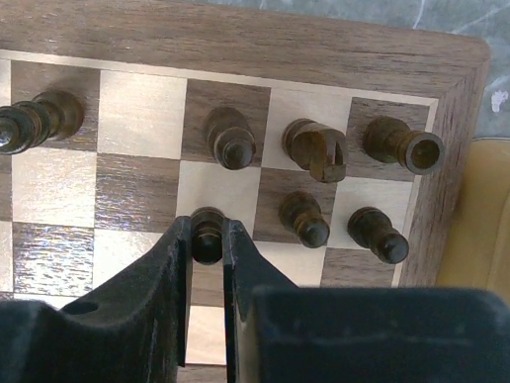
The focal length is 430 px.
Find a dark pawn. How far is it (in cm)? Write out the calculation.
Pixel: (372, 232)
Opposite edges: (367, 247), (392, 223)
Span in pixels = √((392 - 367)² + (247 - 223)²) = 35 px
Actual span ≈ 1.3 cm
Distance from the camera = focal length · actual span / span in pixels = 430 · 1.3 / 35 = 16.0 cm
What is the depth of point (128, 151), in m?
0.158
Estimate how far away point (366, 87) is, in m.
0.159
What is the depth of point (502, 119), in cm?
19.2
